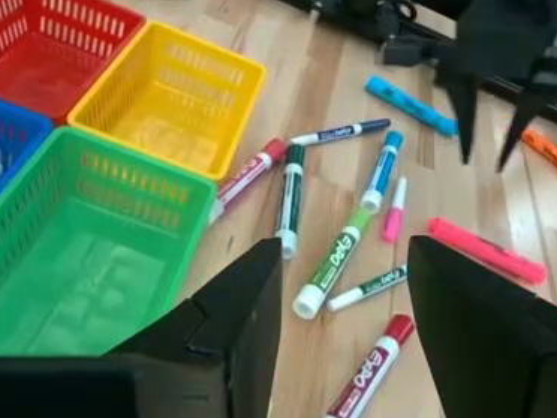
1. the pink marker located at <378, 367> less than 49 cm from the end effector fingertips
yep
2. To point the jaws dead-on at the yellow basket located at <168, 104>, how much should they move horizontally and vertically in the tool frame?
left 13.8 cm, down 3.4 cm
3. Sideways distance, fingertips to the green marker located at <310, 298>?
left 0.7 cm
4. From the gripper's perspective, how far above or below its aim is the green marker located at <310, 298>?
down 14.7 cm
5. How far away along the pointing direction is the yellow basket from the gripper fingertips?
around 34.7 cm
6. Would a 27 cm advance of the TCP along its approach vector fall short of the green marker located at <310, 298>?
nope
